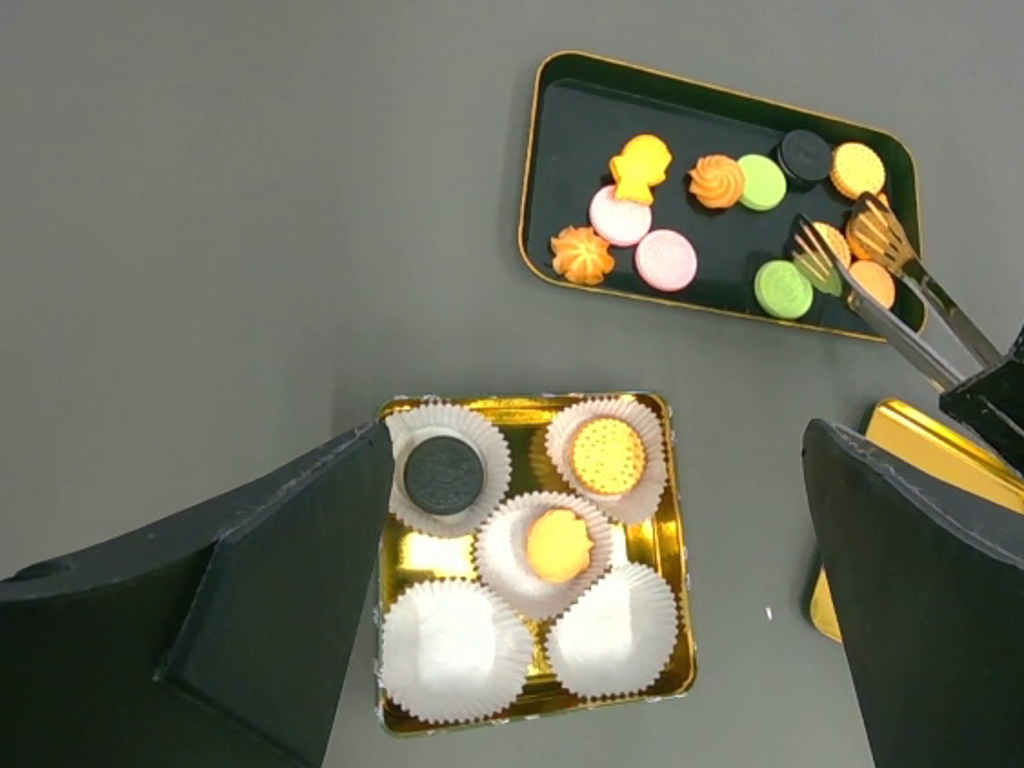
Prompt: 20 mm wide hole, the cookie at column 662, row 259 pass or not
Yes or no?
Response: no

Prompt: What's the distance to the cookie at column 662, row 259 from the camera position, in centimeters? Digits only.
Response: 49.7

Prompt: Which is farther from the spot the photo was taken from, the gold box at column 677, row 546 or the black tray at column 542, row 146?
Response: black tray

